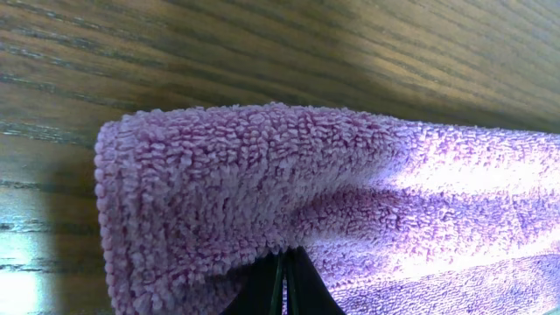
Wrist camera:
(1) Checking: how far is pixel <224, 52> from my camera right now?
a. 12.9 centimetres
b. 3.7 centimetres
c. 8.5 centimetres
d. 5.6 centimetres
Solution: c
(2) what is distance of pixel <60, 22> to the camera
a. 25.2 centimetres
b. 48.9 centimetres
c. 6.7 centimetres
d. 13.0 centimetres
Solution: c
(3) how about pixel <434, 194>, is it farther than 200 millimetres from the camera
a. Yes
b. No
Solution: b
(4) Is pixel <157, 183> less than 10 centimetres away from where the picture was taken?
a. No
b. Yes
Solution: b
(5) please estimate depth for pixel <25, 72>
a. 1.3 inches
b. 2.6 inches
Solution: b
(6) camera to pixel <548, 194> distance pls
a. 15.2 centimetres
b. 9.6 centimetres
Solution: a
